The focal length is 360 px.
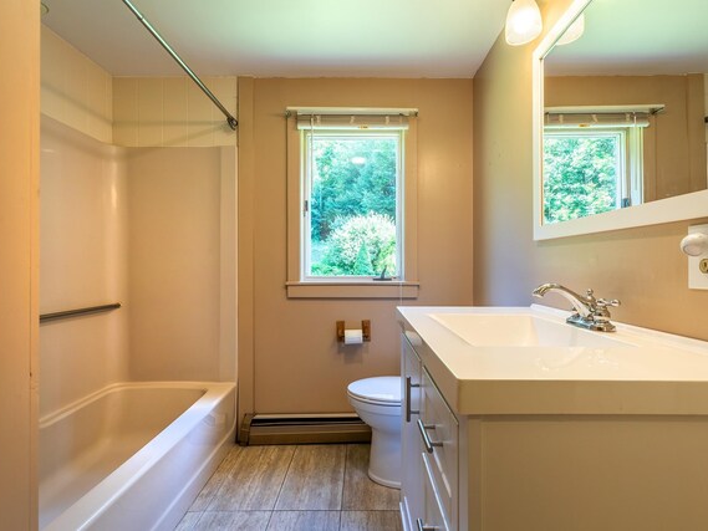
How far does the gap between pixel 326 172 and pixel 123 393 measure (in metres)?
1.77

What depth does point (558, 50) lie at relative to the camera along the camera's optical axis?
4.10ft

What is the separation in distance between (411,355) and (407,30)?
1.53 metres

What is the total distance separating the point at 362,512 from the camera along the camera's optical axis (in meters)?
1.46

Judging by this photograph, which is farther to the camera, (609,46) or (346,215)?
(346,215)

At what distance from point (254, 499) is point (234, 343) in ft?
2.69

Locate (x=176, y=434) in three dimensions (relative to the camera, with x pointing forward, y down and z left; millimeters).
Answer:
(1454, 702, 741)

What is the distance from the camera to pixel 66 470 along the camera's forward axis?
5.42 feet

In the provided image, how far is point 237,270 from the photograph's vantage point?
6.84 feet

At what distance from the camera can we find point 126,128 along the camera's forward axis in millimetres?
2096

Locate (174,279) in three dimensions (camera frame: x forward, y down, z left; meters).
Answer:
(2.13, 0.08, 1.09)

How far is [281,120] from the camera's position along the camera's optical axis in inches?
82.6

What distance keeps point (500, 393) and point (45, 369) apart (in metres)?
2.03

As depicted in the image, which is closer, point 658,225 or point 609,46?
point 658,225

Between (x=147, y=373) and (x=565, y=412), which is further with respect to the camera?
(x=147, y=373)

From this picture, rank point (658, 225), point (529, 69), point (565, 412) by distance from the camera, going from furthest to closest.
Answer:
point (529, 69)
point (658, 225)
point (565, 412)

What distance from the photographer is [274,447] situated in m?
1.97

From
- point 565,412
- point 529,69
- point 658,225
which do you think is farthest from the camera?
point 529,69

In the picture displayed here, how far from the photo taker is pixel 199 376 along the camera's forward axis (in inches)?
82.8

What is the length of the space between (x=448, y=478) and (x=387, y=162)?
1.85m

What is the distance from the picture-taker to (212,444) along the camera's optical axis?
173cm

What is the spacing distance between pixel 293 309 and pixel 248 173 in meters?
0.84

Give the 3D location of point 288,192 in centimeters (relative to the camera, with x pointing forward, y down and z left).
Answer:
(210, -43, 39)
